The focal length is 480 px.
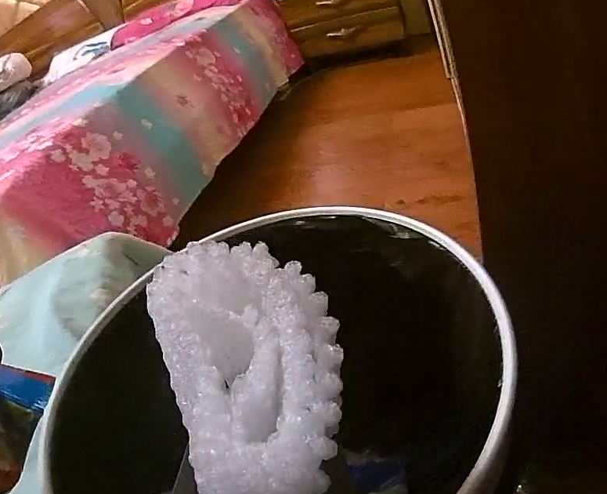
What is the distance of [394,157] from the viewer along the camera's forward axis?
128.5 centimetres

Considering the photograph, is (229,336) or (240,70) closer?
(229,336)

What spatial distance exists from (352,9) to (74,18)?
1514 mm

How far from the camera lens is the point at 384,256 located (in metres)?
0.21

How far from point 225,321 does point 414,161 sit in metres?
1.20

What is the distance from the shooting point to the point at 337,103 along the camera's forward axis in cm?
165.3

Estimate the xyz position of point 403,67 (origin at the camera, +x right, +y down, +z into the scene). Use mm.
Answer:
(396, -710, 1783)

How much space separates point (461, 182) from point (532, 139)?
896 millimetres

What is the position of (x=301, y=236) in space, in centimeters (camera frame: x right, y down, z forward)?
(-0.1, -0.5, 22.3)

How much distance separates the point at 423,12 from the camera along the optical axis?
200.9 centimetres

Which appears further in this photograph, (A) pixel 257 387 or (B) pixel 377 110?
(B) pixel 377 110

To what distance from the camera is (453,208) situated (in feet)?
3.45

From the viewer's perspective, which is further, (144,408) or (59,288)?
(59,288)

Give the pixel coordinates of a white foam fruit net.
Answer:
(250, 391)

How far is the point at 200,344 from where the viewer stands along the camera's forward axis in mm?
116

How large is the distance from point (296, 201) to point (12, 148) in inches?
27.37

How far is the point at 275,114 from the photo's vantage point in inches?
68.46

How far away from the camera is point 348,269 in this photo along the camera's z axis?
0.22 meters
